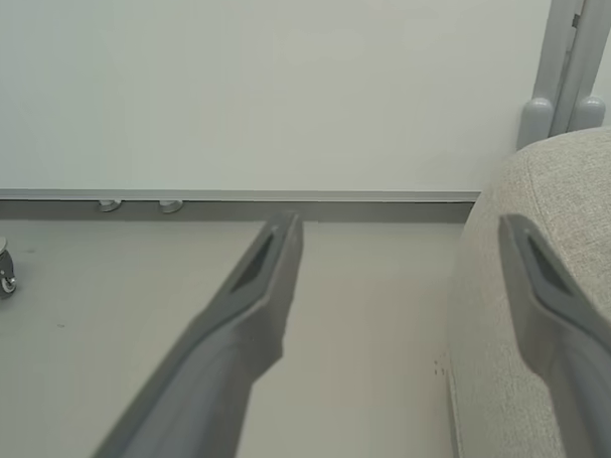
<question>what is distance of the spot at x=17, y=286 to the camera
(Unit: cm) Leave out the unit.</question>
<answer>81.9</answer>
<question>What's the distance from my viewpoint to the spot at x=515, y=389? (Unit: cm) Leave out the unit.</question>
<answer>28.8</answer>
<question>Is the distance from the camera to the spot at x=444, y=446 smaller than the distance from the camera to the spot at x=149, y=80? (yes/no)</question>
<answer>Yes</answer>
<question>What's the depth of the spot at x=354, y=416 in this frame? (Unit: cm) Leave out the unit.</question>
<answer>59.9</answer>
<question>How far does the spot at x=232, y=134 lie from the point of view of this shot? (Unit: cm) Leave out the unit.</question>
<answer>70.9</answer>
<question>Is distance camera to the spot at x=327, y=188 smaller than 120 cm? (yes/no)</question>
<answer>Yes</answer>
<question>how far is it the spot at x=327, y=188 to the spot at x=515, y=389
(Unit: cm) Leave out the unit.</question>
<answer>49.7</answer>
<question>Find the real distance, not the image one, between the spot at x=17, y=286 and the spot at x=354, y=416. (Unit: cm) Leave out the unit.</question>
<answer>55.4</answer>
